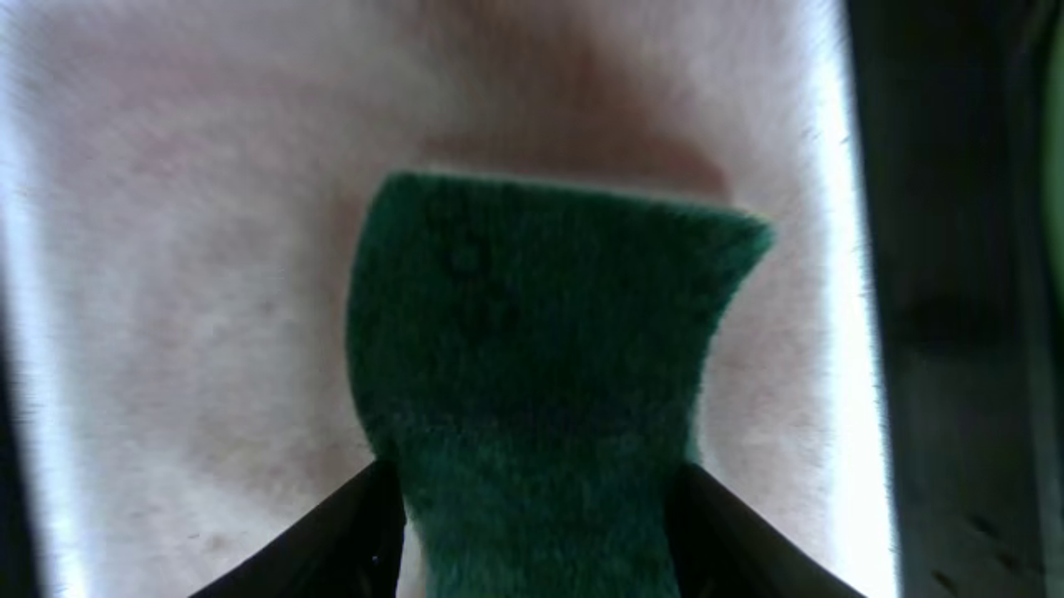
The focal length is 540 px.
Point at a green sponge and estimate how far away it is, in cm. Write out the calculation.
Location: (541, 291)
Edge pixels: (352, 375), (690, 412)
Apparent span = sqrt((690 - 352)^2 + (412 - 375)^2) = 340 px
Actual span: about 5.9 cm
Depth = focal length * actual span / apparent span = 540 * 5.9 / 340 = 9.4 cm
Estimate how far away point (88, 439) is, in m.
0.11
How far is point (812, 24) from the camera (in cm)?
10.3
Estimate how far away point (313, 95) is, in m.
0.10
